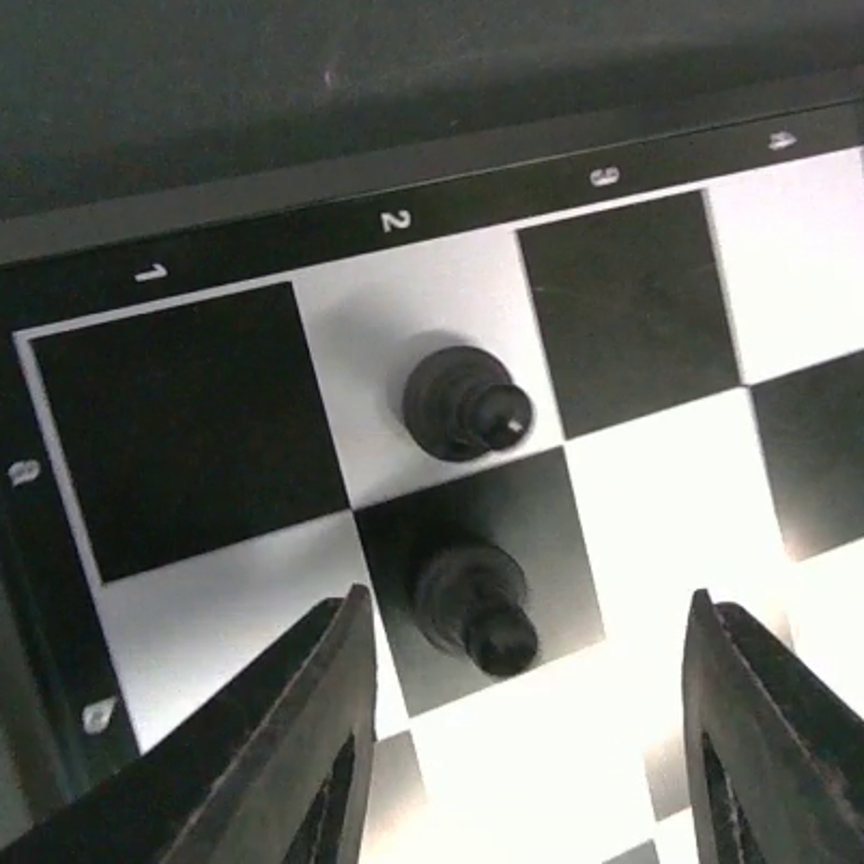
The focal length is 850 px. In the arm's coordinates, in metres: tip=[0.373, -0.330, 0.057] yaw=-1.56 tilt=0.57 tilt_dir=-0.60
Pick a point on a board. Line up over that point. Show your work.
Board: at (860, 364)
Spot straight below the gripper: (524, 637)
Offset right in the picture ~ 0.065 m
Offset up in the picture ~ 0.032 m
Picture right, in the arm's axes = (cos(yaw), sin(yaw)) = (cos(-1.56), sin(-1.56)) = (0.011, -1.000)
Picture up, in the arm's axes = (-sin(yaw), cos(yaw)) = (1.000, 0.011)
Move = offset right * picture right + offset up * picture up = 0.065 * (0.011, -1.000) + 0.032 * (1.000, 0.011) = (0.033, -0.065) m
Target = tip + move = (0.373, -0.330) + (0.033, -0.065) = (0.406, -0.395) m
Length of the move = sqrt(0.033**2 + (-0.065)**2) = 0.073 m
Lined up before moving (within 0.02 m)? 0.073 >= 0.02, so no
